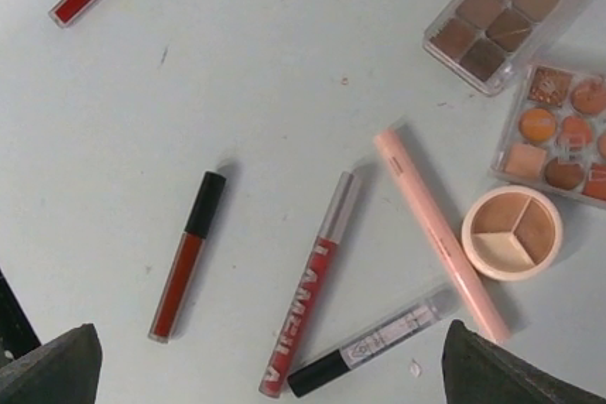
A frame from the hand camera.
Reading the image from left to right, which do you come to first, the red gloss tube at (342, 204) or the round compact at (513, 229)?
The red gloss tube
Suppose the camera were aimed squarely at the round compact. Which way, right or left, should it pan to center the red gloss tube?
Left
